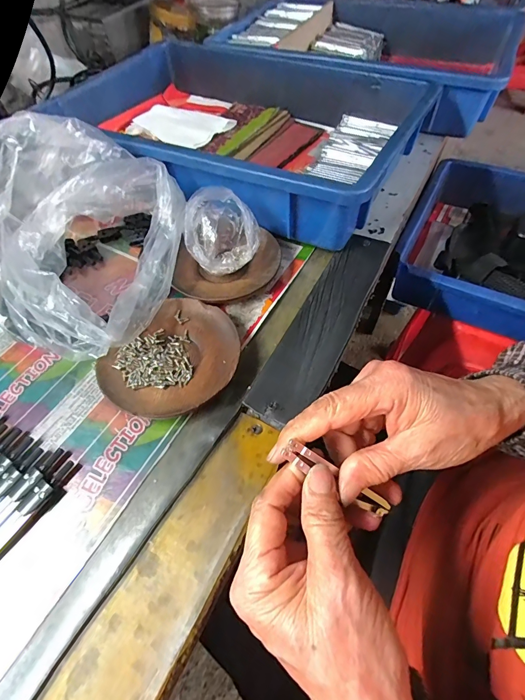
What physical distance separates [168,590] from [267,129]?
1.740 feet

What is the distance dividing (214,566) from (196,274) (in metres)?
0.253

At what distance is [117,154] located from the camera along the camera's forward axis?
1.123ft

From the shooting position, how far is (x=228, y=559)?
22.0 centimetres

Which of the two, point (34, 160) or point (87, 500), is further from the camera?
point (34, 160)

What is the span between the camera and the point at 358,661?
0.468 ft

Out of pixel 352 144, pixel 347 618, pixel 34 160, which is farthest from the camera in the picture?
pixel 352 144

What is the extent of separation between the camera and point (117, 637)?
19.8 cm

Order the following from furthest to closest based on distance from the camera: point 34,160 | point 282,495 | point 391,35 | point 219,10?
1. point 391,35
2. point 219,10
3. point 34,160
4. point 282,495

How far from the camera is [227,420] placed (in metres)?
0.265

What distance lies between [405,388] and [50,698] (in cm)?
25.3

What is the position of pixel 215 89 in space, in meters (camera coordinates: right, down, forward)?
(-0.077, -0.425, 0.563)

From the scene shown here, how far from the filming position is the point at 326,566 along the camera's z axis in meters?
0.163

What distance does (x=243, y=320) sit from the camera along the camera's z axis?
32.1 cm

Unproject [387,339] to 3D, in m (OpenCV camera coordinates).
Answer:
(0.391, -0.033, 1.081)

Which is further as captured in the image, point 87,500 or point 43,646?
point 87,500

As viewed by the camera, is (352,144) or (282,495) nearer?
(282,495)

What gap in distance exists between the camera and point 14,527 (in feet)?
0.737

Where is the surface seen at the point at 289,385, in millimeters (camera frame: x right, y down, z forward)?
(21, 28, 273)

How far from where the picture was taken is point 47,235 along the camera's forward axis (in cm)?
34.1

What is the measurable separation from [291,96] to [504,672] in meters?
0.647

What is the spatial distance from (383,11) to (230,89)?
354 millimetres

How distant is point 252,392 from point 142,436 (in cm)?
9.0
